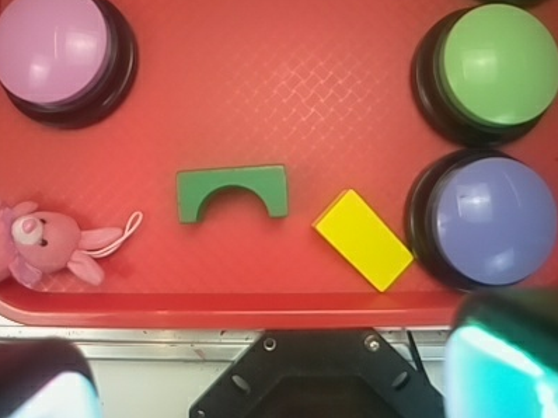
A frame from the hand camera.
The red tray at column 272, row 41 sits 28.4 centimeters from the camera.
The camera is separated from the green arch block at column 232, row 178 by 24.7 centimeters.
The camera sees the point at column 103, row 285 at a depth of 27.2 centimeters.
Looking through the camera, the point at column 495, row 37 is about 25.5 centimeters away.
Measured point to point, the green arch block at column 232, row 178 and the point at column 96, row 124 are 9.6 centimeters apart.
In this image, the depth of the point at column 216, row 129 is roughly 28.0 centimeters.
